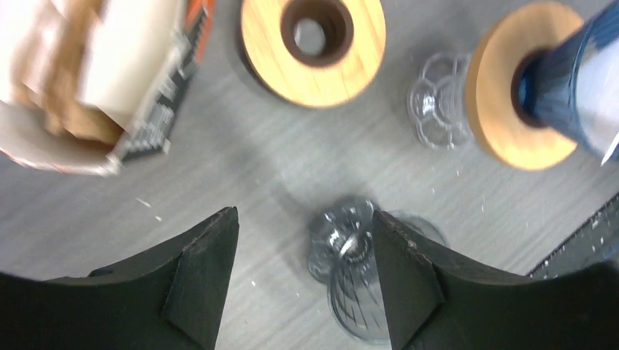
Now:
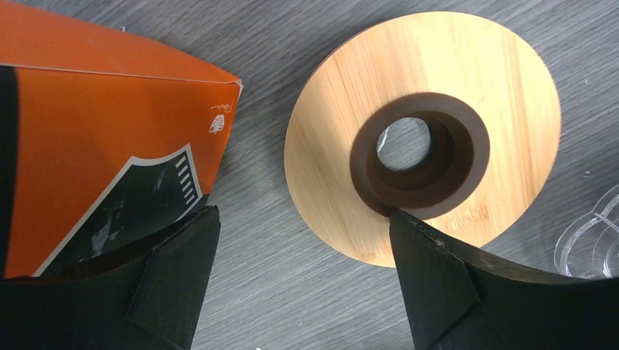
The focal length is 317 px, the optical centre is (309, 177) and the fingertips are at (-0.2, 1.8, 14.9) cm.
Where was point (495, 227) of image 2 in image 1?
[368, 74]
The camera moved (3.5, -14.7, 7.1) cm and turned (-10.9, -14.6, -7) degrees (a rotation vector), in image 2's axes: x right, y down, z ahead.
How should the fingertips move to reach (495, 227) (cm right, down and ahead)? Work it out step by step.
Same point in image 1: (368, 74)
Lens distortion: small
With the camera's turn undone = (368, 74) rotated by (10.9, 14.6, 7) degrees = (487, 3)
Parallax in y = 3 − 227 = -224 px
Pixels from centre = 3 − 177 = -174 px
Depth = (focal length × move down − pixels from centre × move ahead) / parallax = (317 × (-14.7) − (-174) × 7.1) / (-224) = (-4659.9 − (-1235.4)) / (-224) = -3424.5 / (-224) = 15.3 cm
Right of the camera ≈ 9.1 cm
Down from the camera ≈ 2.5 cm
Offset = (right, down, depth) − fingertips = (9.1, 2.5, 15.3) − (-0.2, 1.8, 14.9) = (9.3, 0.7, 0.4) cm
Would the fingertips close on that exact spot? no
